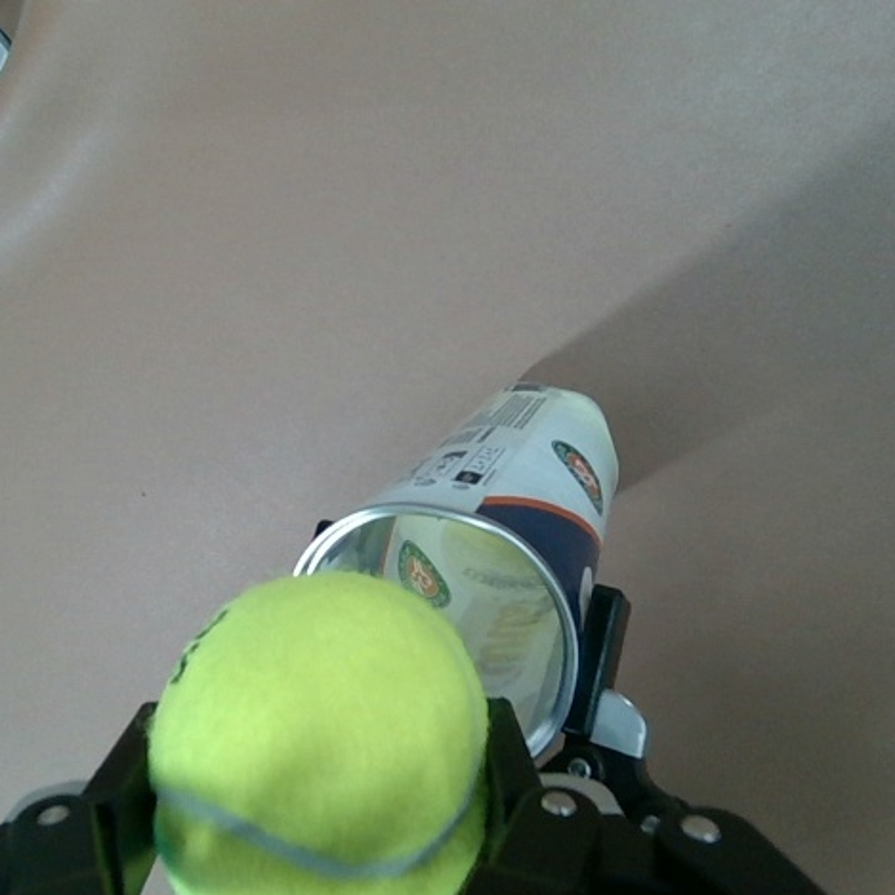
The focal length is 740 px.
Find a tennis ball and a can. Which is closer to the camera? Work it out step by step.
Tennis ball: pixel (321, 720), depth ~ 12.1 cm
Can: pixel (491, 529), depth ~ 17.2 cm
Depths: 12.1 < 17.2
Answer: tennis ball
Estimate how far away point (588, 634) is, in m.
0.19
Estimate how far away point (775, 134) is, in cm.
30.2
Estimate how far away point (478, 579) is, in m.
0.18
